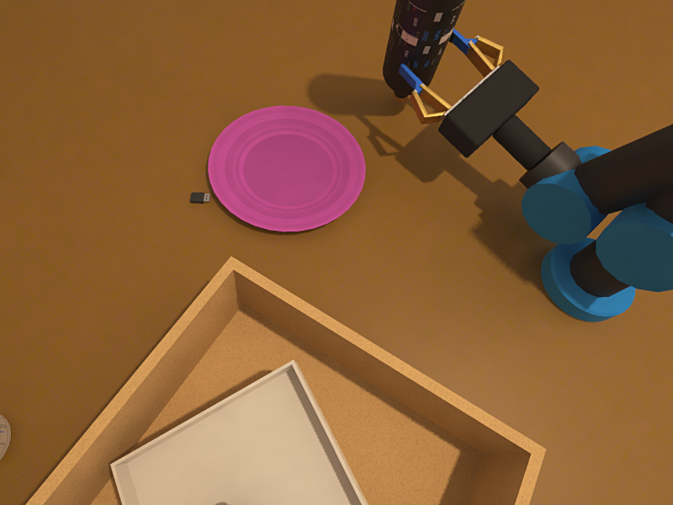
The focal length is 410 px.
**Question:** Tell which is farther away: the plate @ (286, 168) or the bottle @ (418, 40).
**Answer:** the plate

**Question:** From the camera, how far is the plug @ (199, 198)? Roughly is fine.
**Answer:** approximately 0.65 m

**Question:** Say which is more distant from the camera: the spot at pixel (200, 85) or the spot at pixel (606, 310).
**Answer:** the spot at pixel (200, 85)

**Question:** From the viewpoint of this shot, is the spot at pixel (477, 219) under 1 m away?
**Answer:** yes

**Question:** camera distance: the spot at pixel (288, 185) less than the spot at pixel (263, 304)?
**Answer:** no

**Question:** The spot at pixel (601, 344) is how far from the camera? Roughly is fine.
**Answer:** approximately 0.61 m

